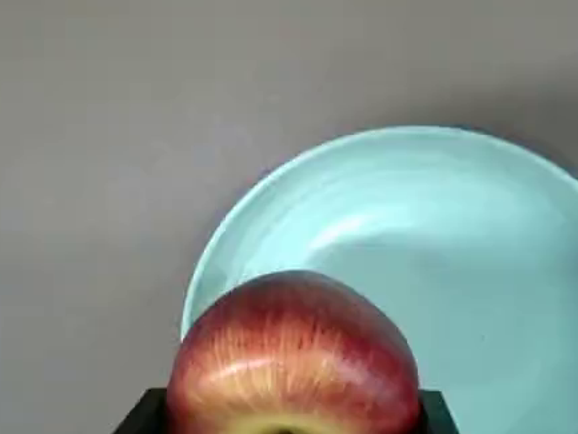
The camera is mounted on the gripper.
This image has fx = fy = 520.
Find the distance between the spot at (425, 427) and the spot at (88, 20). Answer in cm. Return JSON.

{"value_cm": 22.6}

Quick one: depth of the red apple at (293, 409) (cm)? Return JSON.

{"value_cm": 12.0}

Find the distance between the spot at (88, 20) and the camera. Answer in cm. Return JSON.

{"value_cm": 24.7}

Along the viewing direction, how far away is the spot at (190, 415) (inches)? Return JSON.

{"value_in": 5.0}

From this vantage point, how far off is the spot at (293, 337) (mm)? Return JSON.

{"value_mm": 124}

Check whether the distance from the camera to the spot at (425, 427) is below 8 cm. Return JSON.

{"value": false}

